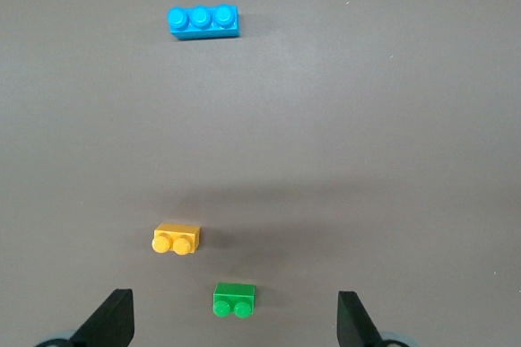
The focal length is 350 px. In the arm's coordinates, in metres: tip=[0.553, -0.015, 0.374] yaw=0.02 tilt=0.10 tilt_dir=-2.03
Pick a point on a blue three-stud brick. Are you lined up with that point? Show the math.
Blue three-stud brick: pixel (199, 22)
Where the gripper would land: (263, 165)
Error right in the picture ≈ -0.081 m
Error up in the picture ≈ 0.201 m
Picture right, in the arm's axes = (cos(yaw), sin(yaw)) = (cos(0.02), sin(0.02)) = (1.000, 0.020)
Picture up, in the arm's axes = (-sin(yaw), cos(yaw)) = (-0.020, 1.000)
Move = error right × picture right + error up × picture up = -0.081 × (1.000, 0.020) + 0.201 × (-0.020, 1.000) = (-0.085, 0.199) m
Target = tip + move = (0.553, -0.015) + (-0.085, 0.199) = (0.468, 0.184) m
Length of the move = √((-0.085)² + 0.199²) = 0.216 m
Lined up (within 0.02 m)? 0.216 ≥ 0.02, so no
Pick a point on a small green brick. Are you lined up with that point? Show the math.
Small green brick: pixel (231, 298)
Where the gripper would land: (263, 165)
Error right in the picture ≈ -0.050 m
Error up in the picture ≈ -0.199 m
Picture right, in the arm's axes = (cos(yaw), sin(yaw)) = (cos(0.02), sin(0.02)) = (1.000, 0.020)
Picture up, in the arm's axes = (-sin(yaw), cos(yaw)) = (-0.020, 1.000)
Move = error right × picture right + error up × picture up = -0.050 × (1.000, 0.020) + (-0.199) × (-0.020, 1.000) = (-0.046, -0.200) m
Target = tip + move = (0.553, -0.015) + (-0.046, -0.200) = (0.507, -0.215) m
Length of the move = √((-0.046)² + (-0.200)²) = 0.205 m
Lined up (within 0.02 m)? 0.205 ≥ 0.02, so no
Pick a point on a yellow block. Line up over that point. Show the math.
Yellow block: pixel (178, 238)
Where the gripper would land: (263, 165)
Error right in the picture ≈ -0.127 m
Error up in the picture ≈ -0.100 m
Picture right, in the arm's axes = (cos(yaw), sin(yaw)) = (cos(0.02), sin(0.02)) = (1.000, 0.020)
Picture up, in the arm's axes = (-sin(yaw), cos(yaw)) = (-0.020, 1.000)
Move = error right × picture right + error up × picture up = -0.127 × (1.000, 0.020) + (-0.100) × (-0.020, 1.000) = (-0.125, -0.103) m
Target = tip + move = (0.553, -0.015) + (-0.125, -0.103) = (0.428, -0.118) m
Length of the move = √((-0.125)² + (-0.103)²) = 0.162 m
Lined up to begin with (within 0.02 m)? 0.162 ≥ 0.02, so no
